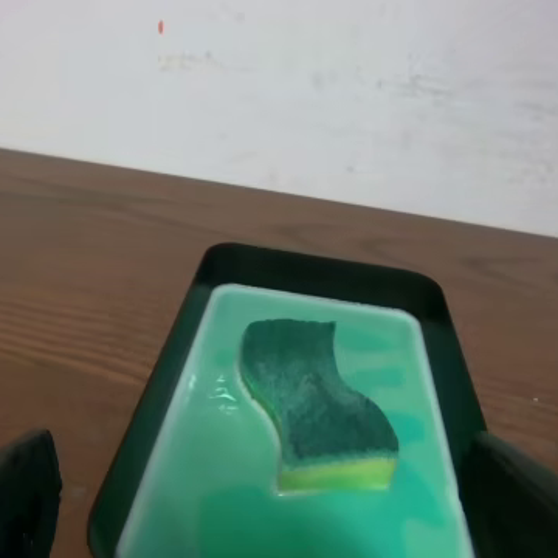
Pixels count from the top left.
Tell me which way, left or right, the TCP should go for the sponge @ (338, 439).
right
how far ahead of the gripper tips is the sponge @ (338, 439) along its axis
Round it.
15 cm
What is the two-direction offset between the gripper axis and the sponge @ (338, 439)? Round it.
right 5 cm, down 14 cm
